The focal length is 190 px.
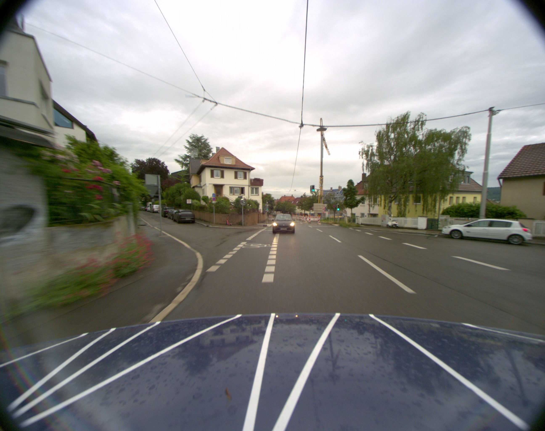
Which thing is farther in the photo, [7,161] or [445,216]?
[445,216]

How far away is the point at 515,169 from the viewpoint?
54.0 ft

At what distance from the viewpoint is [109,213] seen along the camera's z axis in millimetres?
5539

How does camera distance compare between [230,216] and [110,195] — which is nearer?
[110,195]

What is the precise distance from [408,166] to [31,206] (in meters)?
23.6

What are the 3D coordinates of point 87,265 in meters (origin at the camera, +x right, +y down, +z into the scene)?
(-4.02, 1.03, 4.13)

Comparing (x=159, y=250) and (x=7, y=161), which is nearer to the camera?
(x=7, y=161)

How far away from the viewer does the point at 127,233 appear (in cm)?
723

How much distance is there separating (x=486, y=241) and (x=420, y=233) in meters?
4.19

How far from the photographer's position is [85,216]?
4.29 metres

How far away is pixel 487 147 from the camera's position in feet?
46.3

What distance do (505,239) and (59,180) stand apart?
20.3 metres

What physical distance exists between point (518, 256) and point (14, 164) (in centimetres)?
1512

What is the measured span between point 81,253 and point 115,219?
2425 millimetres

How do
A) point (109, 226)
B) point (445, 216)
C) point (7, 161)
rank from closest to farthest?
point (7, 161), point (109, 226), point (445, 216)

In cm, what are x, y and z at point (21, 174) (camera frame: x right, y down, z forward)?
(-405, -69, 308)

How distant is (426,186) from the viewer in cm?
2183

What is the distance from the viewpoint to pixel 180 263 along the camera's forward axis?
6.32 meters

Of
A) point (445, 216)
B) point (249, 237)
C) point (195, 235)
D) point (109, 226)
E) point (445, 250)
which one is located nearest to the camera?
point (109, 226)

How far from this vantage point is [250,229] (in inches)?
750

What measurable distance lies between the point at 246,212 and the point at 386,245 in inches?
647

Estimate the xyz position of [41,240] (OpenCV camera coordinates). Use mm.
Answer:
(-4167, 402, 3444)

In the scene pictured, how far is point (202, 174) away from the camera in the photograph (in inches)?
1457
